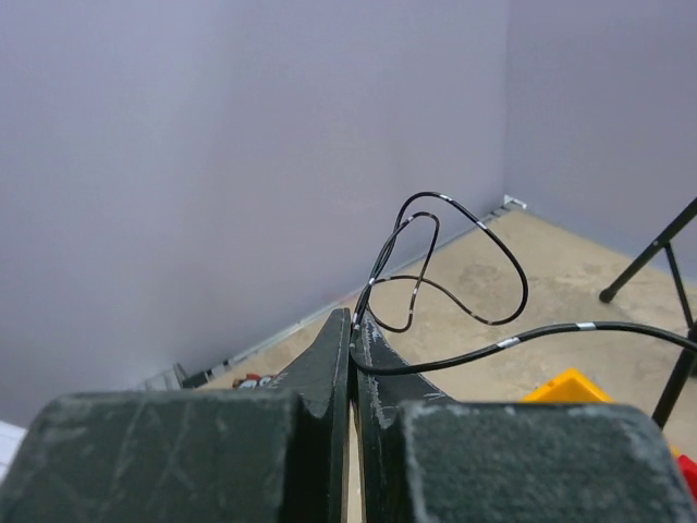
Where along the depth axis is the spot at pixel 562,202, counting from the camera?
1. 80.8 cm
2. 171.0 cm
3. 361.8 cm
1. 80.8 cm
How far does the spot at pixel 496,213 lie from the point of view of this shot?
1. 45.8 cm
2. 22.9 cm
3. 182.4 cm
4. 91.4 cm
4. 91.4 cm
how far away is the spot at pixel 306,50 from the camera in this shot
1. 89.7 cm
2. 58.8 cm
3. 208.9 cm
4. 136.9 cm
2. 58.8 cm
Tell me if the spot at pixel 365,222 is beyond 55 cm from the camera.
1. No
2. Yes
2. Yes
